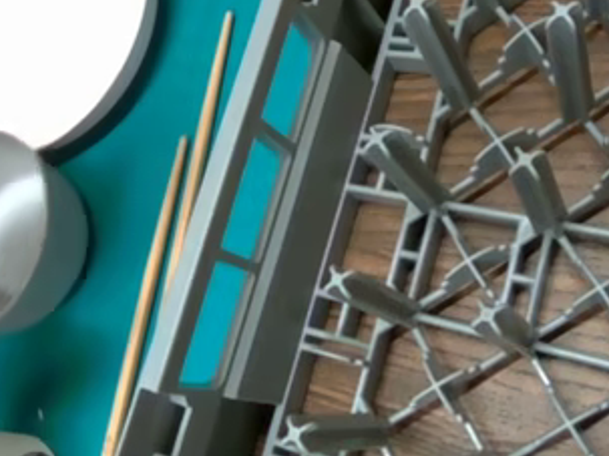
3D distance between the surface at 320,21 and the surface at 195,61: 0.143 m
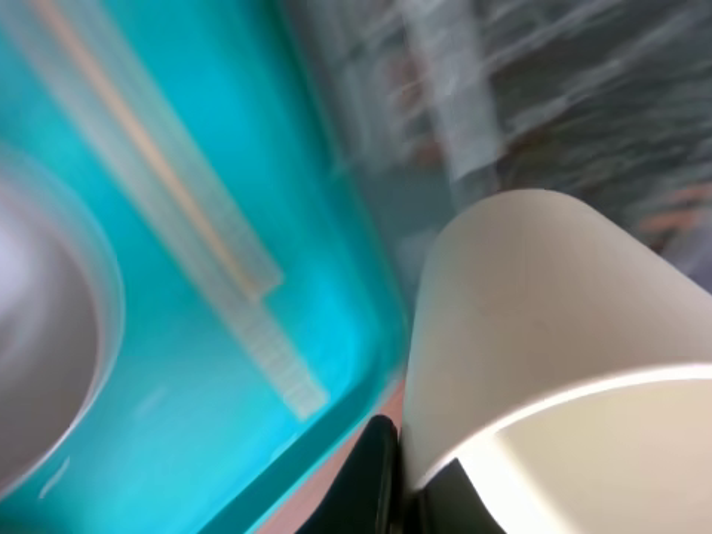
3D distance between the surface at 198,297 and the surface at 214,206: 0.043 m
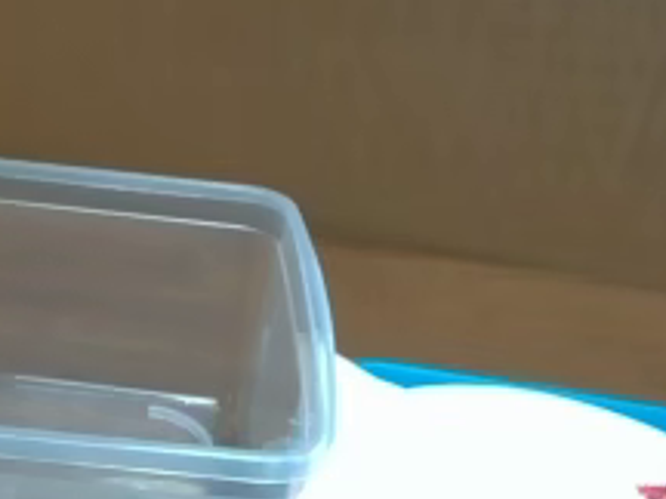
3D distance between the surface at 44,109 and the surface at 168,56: 0.083 m
